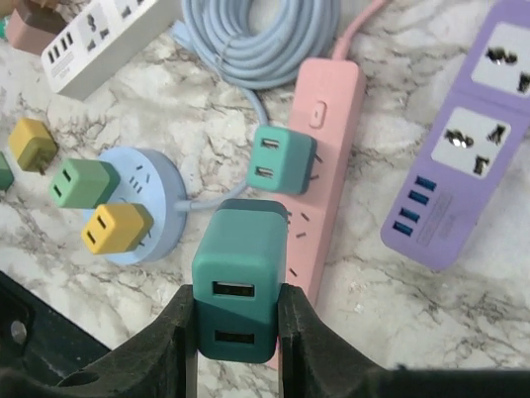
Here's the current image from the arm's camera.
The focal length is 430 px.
1. If something struck the round blue socket hub @ (165, 177) on its right as seen in the photo, would the round blue socket hub @ (165, 177) move toward the edge or the middle of the frame?
the edge
2. Is the claim 'the dark teal two-port plug @ (238, 259) is nearer the camera than the round blue socket hub @ (165, 177)' true?
yes
3. Under the convention that brightness falls off with distance from the lens in a depth image, which object shows up more dimly, the dark teal two-port plug @ (238, 259) or the round blue socket hub @ (165, 177)?
the round blue socket hub
